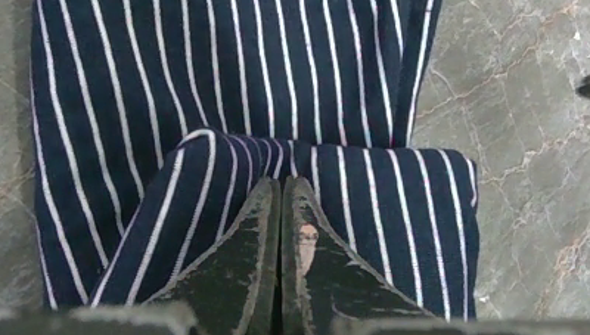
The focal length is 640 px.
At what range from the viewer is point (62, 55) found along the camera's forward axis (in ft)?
0.45

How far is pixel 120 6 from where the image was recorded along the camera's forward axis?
5.60 inches

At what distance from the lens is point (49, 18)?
0.448 ft

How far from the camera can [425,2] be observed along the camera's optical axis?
17.1 centimetres

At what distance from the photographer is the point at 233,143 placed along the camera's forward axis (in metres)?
0.14

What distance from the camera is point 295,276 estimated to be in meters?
0.09

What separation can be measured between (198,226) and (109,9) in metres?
0.05

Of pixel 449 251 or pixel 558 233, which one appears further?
pixel 558 233

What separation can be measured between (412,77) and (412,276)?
0.178 feet

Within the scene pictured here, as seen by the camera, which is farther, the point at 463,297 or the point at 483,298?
the point at 483,298

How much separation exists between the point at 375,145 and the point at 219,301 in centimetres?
9.9

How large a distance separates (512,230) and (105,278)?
14.3 cm

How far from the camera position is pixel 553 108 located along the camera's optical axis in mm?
230

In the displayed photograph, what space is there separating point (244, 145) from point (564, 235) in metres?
0.14

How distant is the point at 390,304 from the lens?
0.08 metres

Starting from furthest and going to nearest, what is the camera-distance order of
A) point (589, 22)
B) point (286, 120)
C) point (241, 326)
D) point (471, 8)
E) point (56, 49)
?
point (589, 22)
point (471, 8)
point (286, 120)
point (56, 49)
point (241, 326)

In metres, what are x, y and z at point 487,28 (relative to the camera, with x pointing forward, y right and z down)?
(0.214, 0.065, -0.047)

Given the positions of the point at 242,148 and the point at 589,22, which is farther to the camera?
the point at 589,22

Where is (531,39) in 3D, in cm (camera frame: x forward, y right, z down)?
(22.4, 8.4, -4.6)

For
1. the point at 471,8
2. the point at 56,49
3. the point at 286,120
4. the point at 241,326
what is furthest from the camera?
the point at 471,8

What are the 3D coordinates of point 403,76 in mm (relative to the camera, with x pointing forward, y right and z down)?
(173, 30, -25)

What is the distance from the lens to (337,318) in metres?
0.08

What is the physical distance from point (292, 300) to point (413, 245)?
76 mm
